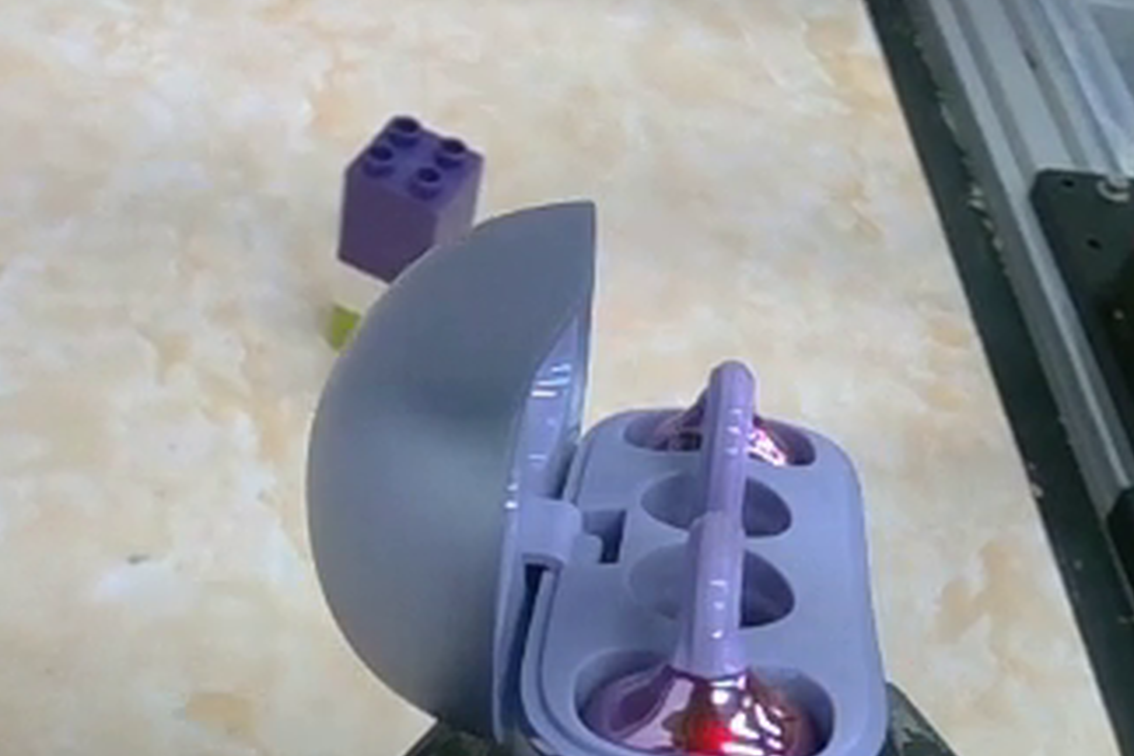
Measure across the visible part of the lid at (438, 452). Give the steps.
True span ≈ 4.1 cm
Endpoints: (378, 672), (502, 219)
Span in the image = √((502 - 378)² + (672 - 219)²) = 470 px
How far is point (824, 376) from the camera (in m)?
0.565
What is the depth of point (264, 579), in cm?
45.0
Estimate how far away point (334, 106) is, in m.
0.597
